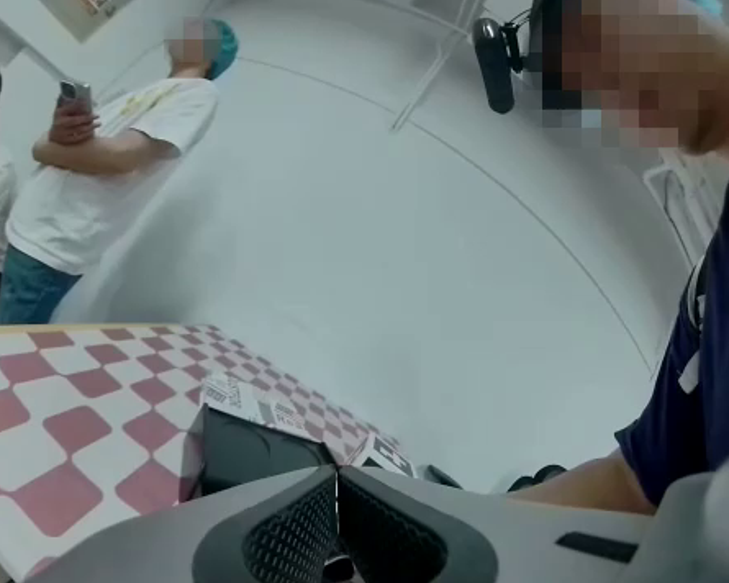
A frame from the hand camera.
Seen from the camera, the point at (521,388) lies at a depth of 1100mm.
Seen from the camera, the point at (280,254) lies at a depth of 1052mm.
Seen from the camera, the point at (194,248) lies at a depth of 1012mm.
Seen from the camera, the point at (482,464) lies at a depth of 1028mm.
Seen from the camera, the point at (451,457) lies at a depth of 1016mm.
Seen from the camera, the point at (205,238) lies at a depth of 1025mm.
